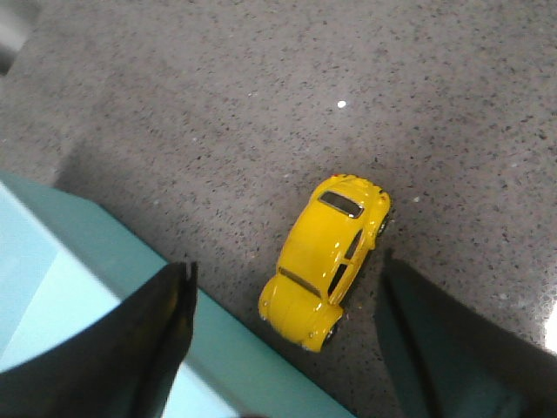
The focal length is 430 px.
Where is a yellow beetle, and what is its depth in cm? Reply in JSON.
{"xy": [337, 228], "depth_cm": 23.8}
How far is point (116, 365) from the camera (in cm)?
7.1
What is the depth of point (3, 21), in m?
0.437
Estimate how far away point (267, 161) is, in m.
0.307
